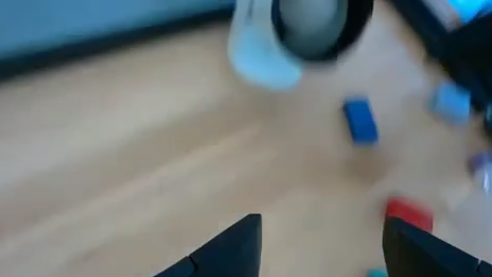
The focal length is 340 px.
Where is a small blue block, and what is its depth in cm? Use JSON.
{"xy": [355, 107], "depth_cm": 46.8}
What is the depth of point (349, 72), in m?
0.514
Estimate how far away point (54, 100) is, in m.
0.345
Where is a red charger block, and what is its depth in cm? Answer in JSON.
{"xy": [403, 209], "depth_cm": 43.1}
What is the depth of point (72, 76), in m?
0.361
